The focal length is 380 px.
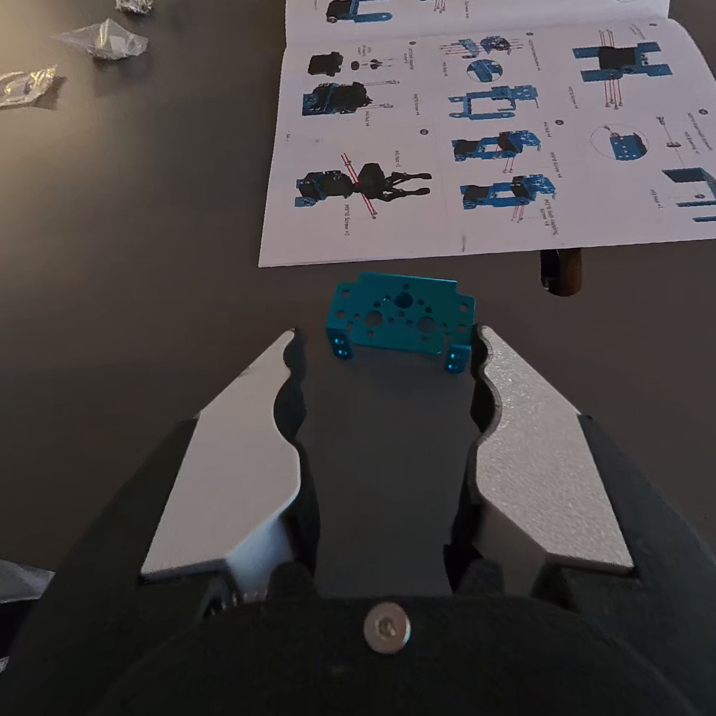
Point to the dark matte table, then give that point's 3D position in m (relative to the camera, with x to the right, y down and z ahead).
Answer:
(134,252), at (-0.120, -0.057, 0.222)

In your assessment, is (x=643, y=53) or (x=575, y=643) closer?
(x=575, y=643)

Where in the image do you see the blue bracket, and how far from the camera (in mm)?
(398, 318), 152 mm

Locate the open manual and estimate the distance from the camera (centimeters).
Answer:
(505,102), 24.3 centimeters

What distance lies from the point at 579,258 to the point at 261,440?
18.1 cm

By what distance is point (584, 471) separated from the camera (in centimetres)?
7.2

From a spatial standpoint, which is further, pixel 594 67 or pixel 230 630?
pixel 594 67

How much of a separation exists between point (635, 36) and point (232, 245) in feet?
1.028

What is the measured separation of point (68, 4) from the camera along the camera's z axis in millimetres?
364

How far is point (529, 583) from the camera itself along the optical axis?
0.063 m

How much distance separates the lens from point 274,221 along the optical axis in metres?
0.220

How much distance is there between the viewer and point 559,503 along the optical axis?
67 millimetres

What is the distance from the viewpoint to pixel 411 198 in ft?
0.709

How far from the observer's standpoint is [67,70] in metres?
0.314

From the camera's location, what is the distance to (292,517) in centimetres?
7.1

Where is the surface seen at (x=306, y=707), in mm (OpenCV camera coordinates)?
(-6, 40, 44)

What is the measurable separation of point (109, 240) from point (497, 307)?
214 millimetres

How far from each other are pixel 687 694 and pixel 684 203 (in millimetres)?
238

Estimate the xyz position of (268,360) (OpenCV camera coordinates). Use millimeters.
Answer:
(-26, 1, 115)

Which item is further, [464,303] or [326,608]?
[464,303]
